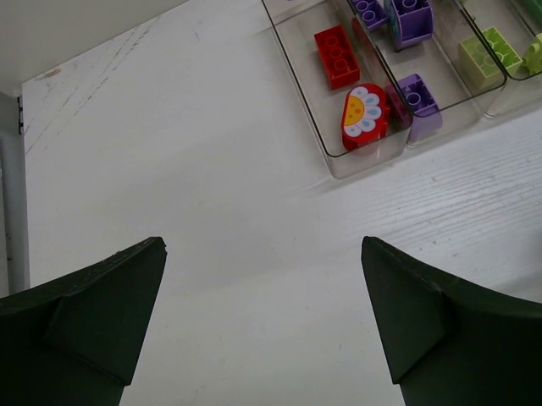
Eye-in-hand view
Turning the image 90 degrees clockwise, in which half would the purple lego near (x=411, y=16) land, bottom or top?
bottom

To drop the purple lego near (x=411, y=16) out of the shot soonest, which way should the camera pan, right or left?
left

